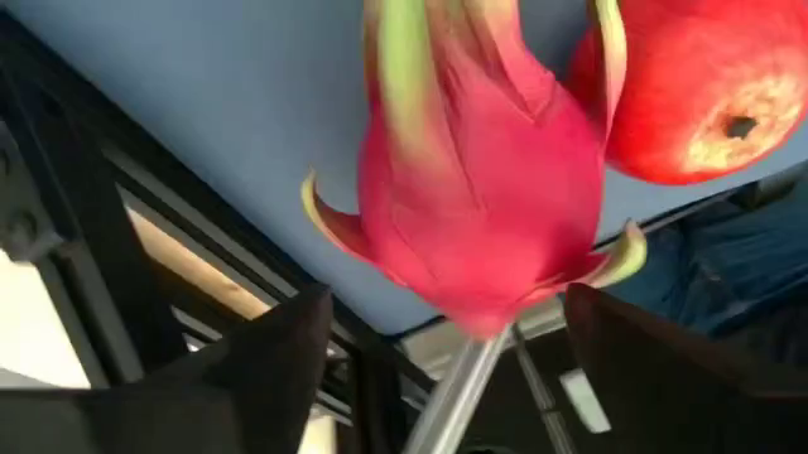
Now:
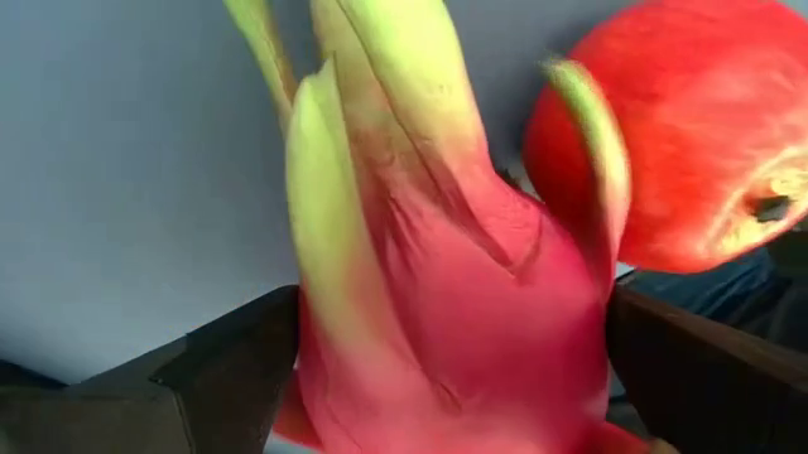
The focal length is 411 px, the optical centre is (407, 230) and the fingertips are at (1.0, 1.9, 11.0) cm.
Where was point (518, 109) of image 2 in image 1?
[560, 48]
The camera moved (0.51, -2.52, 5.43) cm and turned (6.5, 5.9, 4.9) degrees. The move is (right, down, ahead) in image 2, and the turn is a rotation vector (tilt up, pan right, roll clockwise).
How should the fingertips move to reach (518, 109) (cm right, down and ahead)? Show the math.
In image 1: (560, 48)
Lens distortion: small, but the shift is too small to rely on once the turn is undone
Depth by eye: about 11.7 cm
Right of the camera = (x - centre x) * depth / focal length = (518 - 407) * 11.7 / 411 = 3.2 cm
Down from the camera = (y - centre y) * depth / focal length = (109 - 230) * 11.7 / 411 = -3.4 cm
Offset = (right, down, depth) - fingertips = (3.2, -3.4, 11.7) - (1.0, 1.9, 11.0) = (2.2, -5.3, 0.7) cm
Between the fingers? no
